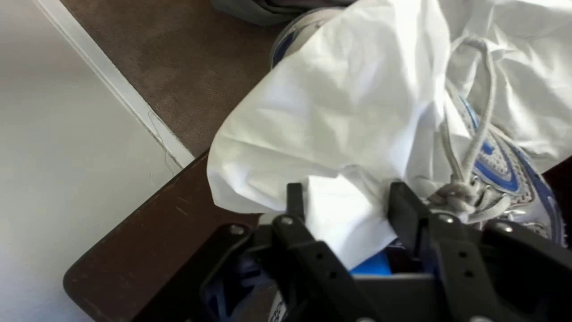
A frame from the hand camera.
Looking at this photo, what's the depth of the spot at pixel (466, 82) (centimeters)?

22.7 cm

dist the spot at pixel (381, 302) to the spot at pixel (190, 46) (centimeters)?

110.1 cm

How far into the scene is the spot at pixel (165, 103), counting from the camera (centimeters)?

113.8 cm

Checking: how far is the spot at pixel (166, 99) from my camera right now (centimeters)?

113.2 cm

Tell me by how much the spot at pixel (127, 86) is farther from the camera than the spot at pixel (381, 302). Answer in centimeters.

103.1 cm

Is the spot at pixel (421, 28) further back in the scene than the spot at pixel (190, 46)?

no

